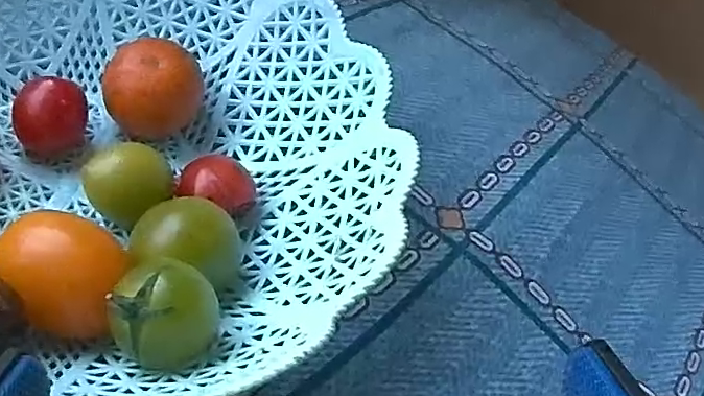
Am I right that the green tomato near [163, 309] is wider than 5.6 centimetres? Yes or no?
no
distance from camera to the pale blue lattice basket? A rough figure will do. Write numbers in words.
twenty-four centimetres
